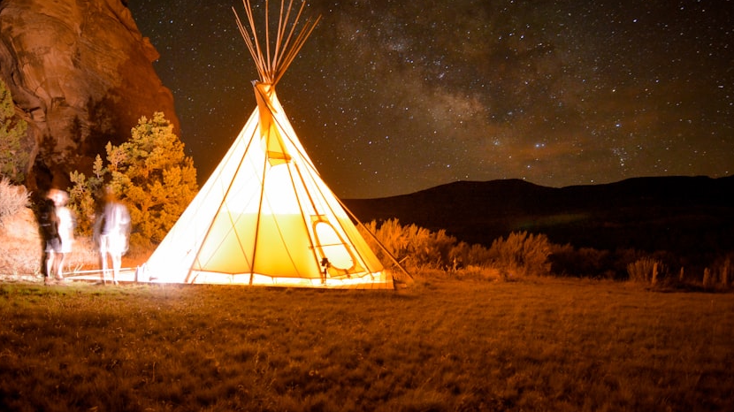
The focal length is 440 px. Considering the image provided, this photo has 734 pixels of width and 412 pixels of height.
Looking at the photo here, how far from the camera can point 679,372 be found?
3666 mm

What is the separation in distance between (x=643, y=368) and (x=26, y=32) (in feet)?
69.9

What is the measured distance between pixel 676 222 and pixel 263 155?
25537 mm

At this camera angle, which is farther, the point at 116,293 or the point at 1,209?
the point at 1,209

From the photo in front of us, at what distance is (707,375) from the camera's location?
12.0ft

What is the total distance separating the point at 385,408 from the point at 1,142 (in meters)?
15.1

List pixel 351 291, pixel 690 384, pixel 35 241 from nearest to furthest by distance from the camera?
pixel 690 384
pixel 351 291
pixel 35 241

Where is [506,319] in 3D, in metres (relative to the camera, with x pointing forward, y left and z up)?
(5.43, -1.69, -1.39)

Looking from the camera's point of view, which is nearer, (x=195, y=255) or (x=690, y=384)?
(x=690, y=384)

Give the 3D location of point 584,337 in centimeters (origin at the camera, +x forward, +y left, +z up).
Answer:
(476, -229, -139)

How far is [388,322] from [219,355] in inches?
83.0

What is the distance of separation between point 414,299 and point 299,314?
2.12 meters

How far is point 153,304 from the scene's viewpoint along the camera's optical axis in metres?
5.22

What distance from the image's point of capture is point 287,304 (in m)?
5.69

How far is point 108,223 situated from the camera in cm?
670

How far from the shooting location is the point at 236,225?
7612mm

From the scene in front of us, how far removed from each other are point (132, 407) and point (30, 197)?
48.6 ft

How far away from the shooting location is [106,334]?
12.3 ft

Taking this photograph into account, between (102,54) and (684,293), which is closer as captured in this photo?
(684,293)

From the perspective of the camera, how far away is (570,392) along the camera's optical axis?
3128 millimetres

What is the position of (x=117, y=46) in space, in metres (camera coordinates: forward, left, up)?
(19.55, 11.60, 7.40)

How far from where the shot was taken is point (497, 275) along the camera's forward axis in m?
9.68

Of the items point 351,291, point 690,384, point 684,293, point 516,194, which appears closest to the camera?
point 690,384
